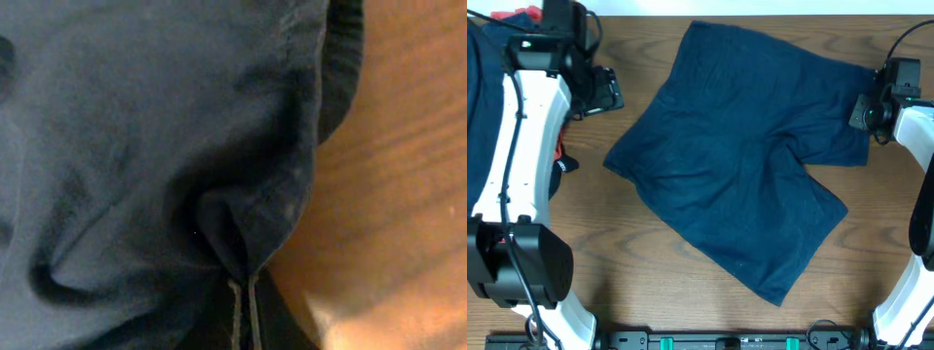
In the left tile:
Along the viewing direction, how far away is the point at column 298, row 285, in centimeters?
11.2 cm

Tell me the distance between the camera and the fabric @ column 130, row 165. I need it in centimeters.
12.3 cm

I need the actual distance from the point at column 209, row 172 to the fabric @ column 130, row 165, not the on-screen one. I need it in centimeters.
3.1 cm

